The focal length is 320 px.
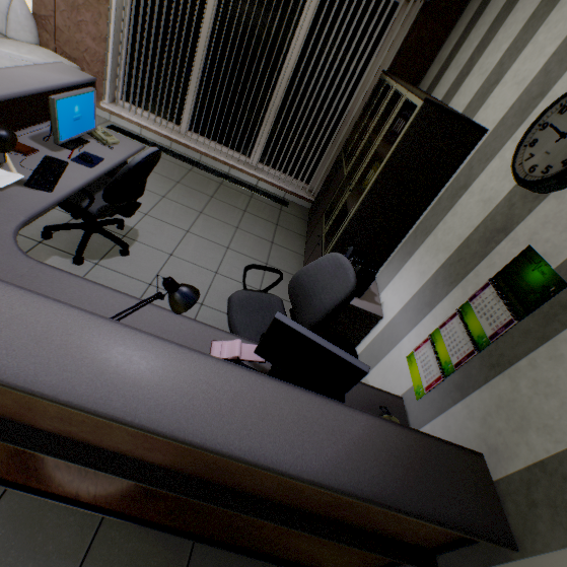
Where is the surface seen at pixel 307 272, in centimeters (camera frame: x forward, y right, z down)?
(242, 18, -9)

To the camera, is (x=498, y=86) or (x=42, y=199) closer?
(x=42, y=199)

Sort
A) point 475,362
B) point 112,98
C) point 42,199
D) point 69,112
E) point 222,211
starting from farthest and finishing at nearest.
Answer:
point 112,98
point 222,211
point 69,112
point 42,199
point 475,362

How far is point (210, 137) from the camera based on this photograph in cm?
516

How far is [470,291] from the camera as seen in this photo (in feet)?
6.53

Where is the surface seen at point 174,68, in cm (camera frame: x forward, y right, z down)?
(459, -160, -317)

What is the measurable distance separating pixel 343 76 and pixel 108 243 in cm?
384

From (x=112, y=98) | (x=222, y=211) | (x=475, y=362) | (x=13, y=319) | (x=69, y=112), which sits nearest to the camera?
(x=13, y=319)

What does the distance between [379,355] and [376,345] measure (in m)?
0.12

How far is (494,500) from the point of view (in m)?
1.34

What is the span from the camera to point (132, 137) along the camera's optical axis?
4821mm

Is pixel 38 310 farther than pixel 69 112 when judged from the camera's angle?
No

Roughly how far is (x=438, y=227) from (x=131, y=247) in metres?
2.81

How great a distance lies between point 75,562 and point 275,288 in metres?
2.58

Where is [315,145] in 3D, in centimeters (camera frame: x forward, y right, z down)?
(475, 48, -206)

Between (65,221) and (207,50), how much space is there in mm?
3183

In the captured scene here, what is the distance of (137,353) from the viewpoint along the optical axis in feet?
3.80

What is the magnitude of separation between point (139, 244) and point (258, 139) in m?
2.80

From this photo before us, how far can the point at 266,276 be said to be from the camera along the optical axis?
147 inches

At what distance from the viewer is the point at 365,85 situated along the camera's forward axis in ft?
14.6

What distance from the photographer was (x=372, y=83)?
14.2 feet

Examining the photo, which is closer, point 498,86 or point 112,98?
point 498,86

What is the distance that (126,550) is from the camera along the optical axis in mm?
1698
